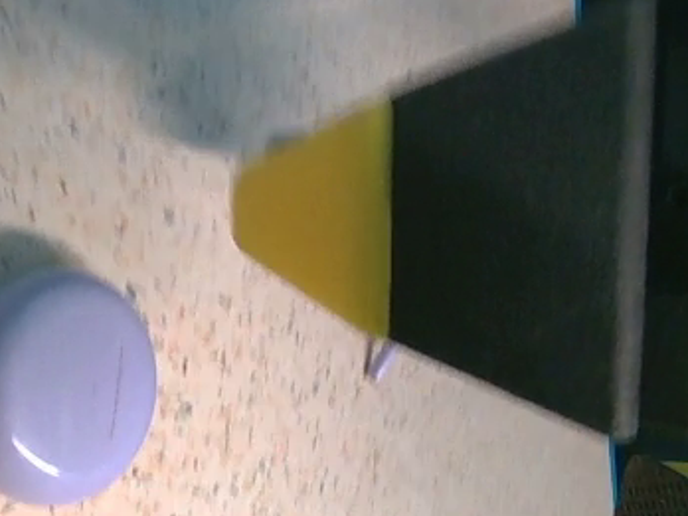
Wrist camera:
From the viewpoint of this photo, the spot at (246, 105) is twenty-five centimetres away.
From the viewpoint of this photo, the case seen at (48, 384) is fifteen centimetres away.
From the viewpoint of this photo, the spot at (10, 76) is seventeen centimetres away.
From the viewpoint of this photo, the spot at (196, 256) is twenty-two centimetres away.
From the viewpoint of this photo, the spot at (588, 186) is eleven centimetres away.
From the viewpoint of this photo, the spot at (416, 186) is eleven centimetres away.
